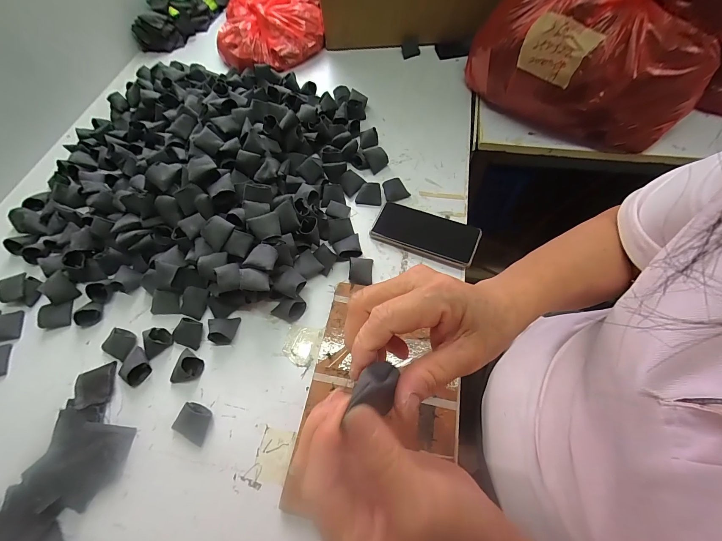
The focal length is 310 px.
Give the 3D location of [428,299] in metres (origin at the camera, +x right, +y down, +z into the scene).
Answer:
(0.037, 0.016, 0.167)

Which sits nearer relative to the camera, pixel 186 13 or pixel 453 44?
pixel 453 44

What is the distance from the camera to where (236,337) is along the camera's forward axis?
1.434 ft

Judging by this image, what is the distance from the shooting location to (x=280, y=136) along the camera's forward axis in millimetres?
552

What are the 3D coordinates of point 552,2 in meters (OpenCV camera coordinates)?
(0.289, -0.404, 0.466)

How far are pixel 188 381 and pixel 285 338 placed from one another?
136 mm

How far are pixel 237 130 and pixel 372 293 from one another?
0.479 m

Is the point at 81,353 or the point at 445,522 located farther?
the point at 81,353

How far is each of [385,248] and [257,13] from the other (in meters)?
0.675

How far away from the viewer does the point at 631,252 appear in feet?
0.876

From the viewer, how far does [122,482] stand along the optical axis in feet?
1.183

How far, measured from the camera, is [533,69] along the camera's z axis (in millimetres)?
491

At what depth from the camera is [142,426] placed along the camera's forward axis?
38.8 cm

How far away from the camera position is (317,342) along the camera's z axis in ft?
1.402

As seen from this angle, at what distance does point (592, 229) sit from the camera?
0.297 m

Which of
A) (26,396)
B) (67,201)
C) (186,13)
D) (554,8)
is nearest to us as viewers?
(26,396)

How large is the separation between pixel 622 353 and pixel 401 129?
55.6cm

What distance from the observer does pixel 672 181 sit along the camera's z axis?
0.856 ft

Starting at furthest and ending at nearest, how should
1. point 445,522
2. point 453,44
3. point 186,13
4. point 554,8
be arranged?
1. point 186,13
2. point 453,44
3. point 554,8
4. point 445,522

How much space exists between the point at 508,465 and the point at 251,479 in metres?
0.285

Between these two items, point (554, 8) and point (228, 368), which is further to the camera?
point (554, 8)

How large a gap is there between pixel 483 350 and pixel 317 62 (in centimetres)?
81.2

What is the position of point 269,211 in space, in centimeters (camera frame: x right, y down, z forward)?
(-13.5, -8.7, 45.8)
